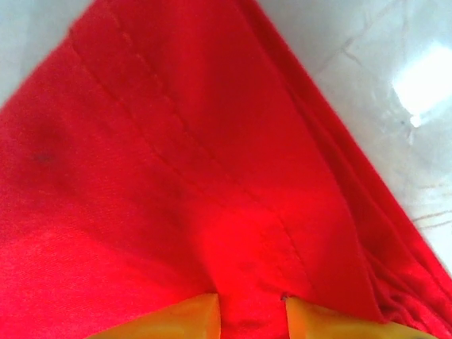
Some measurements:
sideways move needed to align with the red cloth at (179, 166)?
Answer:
Roughly 1.5 cm to the left.
